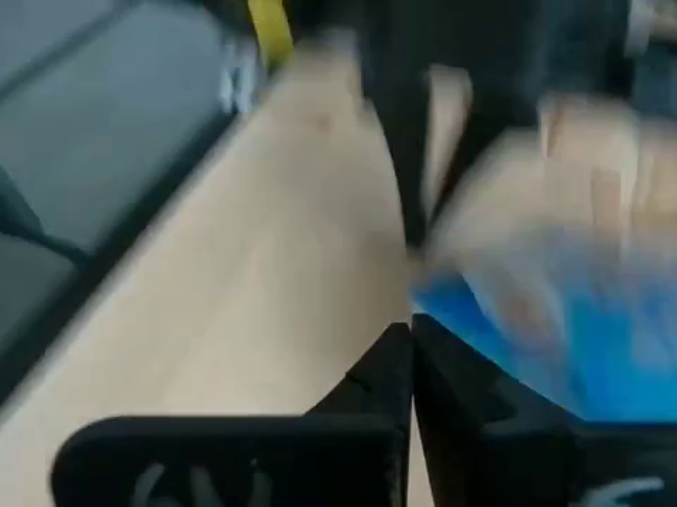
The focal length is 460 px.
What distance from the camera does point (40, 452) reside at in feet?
0.56

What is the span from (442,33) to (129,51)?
29.7cm

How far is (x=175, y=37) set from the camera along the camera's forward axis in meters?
0.35

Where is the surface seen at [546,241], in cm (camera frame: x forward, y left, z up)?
(22.6, -10.7, 0.6)

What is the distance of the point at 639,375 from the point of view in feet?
0.59

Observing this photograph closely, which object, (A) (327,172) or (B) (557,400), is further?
(A) (327,172)

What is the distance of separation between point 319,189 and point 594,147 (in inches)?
6.75

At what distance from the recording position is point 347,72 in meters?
0.32

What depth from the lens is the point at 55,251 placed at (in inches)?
8.94

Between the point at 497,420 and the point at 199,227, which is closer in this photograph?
the point at 497,420

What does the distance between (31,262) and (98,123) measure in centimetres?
10.6

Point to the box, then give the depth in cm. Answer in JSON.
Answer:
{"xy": [643, 338], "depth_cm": 19.1}

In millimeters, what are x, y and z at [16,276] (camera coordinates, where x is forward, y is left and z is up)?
(218, 147, -11)

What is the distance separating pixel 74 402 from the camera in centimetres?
18.2

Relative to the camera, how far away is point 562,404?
17.3 centimetres

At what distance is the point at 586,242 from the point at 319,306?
0.458 ft

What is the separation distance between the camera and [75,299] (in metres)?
0.21

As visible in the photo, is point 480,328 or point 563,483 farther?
point 480,328
